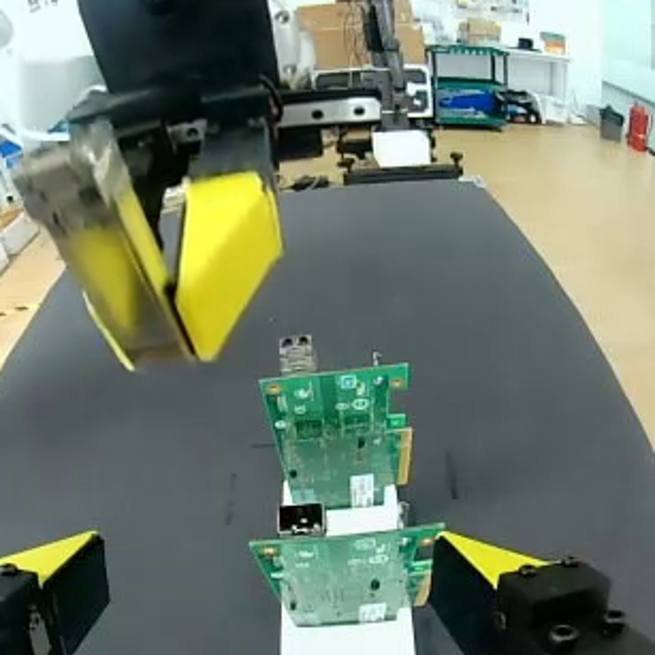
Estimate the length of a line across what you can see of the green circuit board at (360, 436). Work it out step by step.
Actual size ~ 6.9 cm
Edge pixels: (275, 446), (411, 431)
Apparent size = sqrt((411 - 275)**2 + (446 - 431)**2) = 137 px
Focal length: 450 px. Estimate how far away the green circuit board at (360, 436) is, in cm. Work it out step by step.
Depth = focal length * actual size / apparent size = 450 * 6.9 / 137 = 22.7 cm
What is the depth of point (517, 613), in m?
0.062
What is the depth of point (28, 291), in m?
2.363
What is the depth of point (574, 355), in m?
0.365
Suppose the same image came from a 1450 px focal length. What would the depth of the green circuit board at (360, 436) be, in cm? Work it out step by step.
Depth = focal length * actual size / apparent size = 1450 * 6.9 / 137 = 73.0 cm
